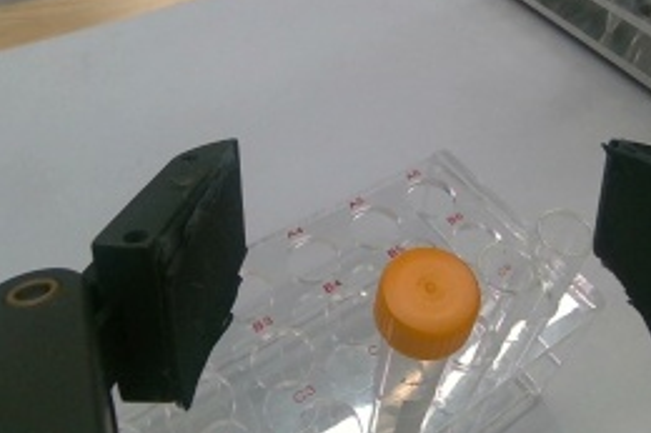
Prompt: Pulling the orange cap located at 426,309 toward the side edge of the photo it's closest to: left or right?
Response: Right

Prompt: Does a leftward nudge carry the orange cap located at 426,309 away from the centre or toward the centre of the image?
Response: Toward the centre

